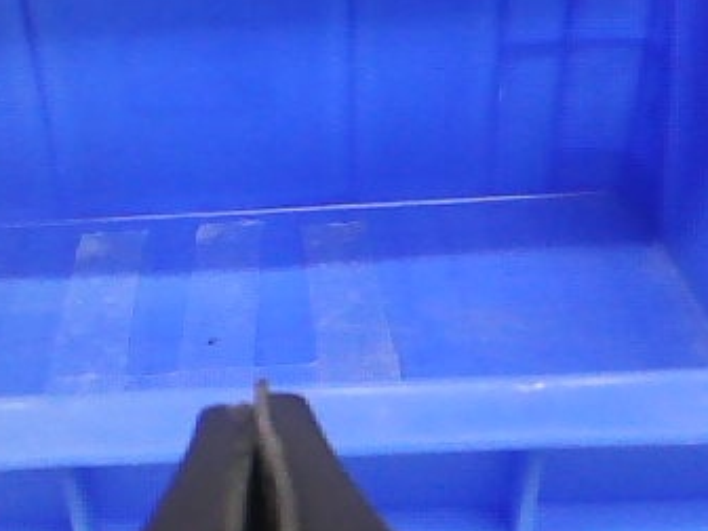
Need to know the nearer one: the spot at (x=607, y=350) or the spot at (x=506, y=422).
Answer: The spot at (x=506, y=422)
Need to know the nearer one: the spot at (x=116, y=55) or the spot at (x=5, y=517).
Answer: The spot at (x=5, y=517)
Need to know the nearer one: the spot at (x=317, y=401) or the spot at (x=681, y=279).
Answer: The spot at (x=317, y=401)
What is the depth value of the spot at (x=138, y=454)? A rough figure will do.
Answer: 141 mm
